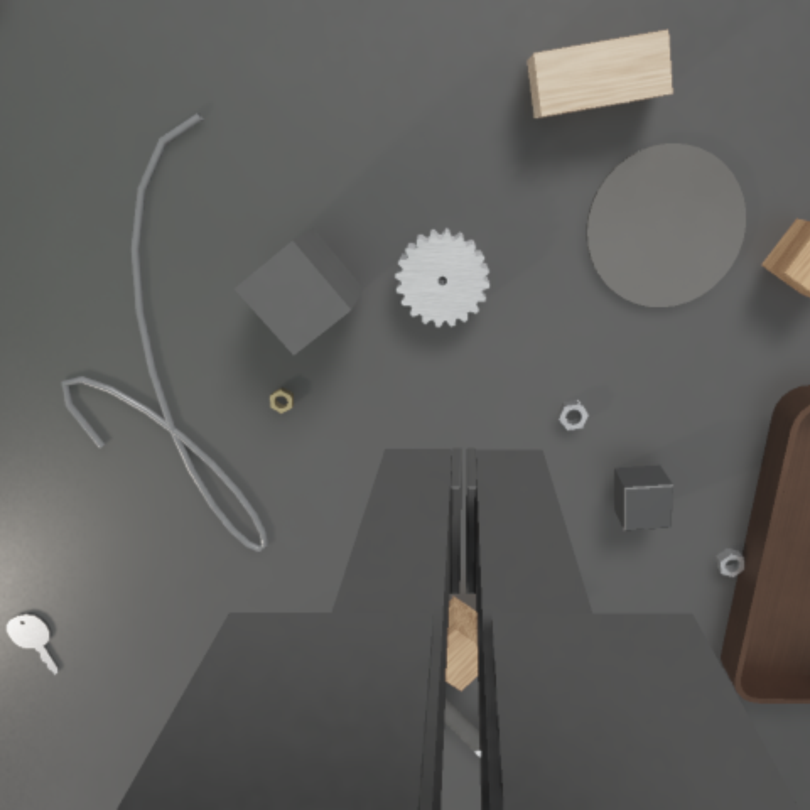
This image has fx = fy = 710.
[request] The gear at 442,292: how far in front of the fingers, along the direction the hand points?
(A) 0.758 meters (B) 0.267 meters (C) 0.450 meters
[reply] B
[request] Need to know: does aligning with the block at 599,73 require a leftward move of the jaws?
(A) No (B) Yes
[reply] A
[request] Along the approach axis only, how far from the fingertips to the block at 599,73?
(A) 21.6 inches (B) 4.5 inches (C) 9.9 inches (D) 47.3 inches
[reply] C
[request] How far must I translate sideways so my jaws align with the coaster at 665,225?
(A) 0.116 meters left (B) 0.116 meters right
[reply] B
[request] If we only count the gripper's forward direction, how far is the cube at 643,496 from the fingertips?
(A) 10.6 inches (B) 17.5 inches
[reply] A
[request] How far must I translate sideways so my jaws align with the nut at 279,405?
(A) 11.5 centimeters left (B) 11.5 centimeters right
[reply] A
